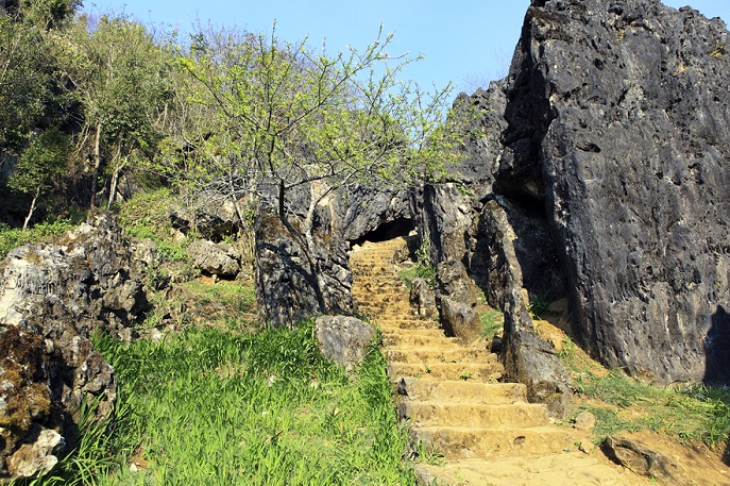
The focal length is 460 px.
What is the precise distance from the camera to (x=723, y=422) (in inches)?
236

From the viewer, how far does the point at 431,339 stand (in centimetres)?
940

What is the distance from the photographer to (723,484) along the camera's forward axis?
502 centimetres

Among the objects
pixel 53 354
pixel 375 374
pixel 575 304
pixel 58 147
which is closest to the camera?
pixel 53 354

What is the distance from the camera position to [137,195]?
1695cm

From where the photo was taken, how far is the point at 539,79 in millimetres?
9617

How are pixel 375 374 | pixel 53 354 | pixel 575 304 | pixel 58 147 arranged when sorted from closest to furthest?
pixel 53 354, pixel 375 374, pixel 575 304, pixel 58 147

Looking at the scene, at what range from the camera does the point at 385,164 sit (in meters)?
9.79

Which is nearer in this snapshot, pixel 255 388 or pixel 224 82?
pixel 255 388

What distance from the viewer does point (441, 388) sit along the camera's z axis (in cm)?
681

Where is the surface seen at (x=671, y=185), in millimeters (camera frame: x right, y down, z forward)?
(5691, -1067, 8557)

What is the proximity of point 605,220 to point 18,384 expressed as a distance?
8.57m

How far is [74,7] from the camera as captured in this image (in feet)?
74.7

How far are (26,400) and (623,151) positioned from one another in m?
9.50

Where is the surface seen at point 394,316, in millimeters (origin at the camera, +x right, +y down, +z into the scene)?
(749, 1847, 11617)

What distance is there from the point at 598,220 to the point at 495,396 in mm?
3745

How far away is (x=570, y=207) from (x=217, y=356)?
6.71m

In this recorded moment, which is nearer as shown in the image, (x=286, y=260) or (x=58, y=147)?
(x=286, y=260)

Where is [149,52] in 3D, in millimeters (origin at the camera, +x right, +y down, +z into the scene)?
(-8951, -7892, 19162)

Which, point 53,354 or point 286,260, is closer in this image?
point 53,354

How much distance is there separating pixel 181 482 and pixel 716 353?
325 inches

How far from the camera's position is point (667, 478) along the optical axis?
196 inches

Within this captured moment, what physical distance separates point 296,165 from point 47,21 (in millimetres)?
15920
